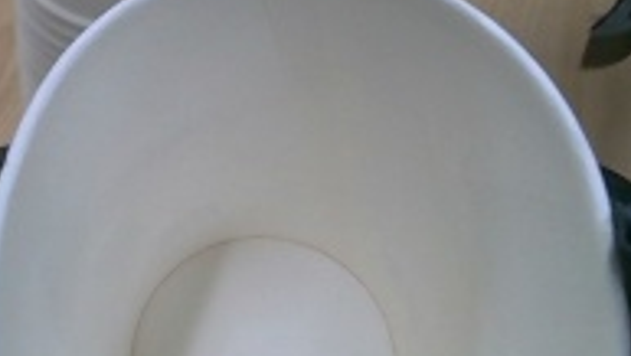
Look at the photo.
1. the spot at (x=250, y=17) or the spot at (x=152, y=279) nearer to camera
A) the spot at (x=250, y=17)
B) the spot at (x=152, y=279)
A
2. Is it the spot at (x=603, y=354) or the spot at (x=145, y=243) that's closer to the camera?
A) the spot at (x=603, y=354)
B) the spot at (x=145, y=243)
A
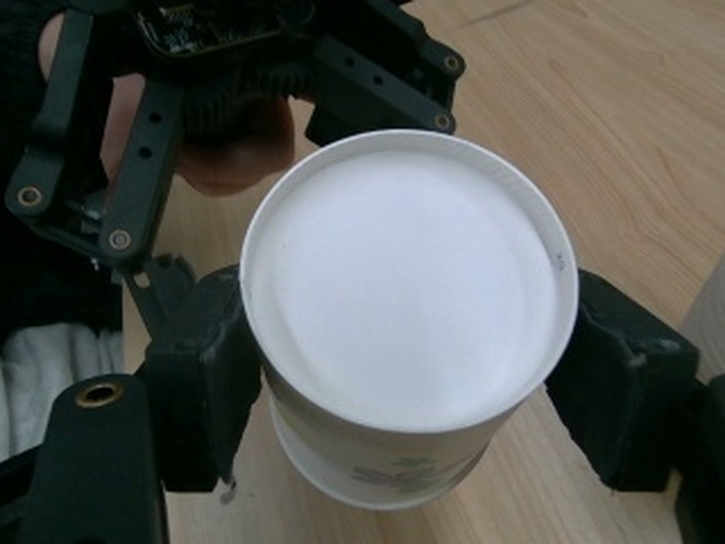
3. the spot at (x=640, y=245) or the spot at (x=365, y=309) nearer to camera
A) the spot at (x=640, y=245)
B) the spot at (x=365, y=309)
B
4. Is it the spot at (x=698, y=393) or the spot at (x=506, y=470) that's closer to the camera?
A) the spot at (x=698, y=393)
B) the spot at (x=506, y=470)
A
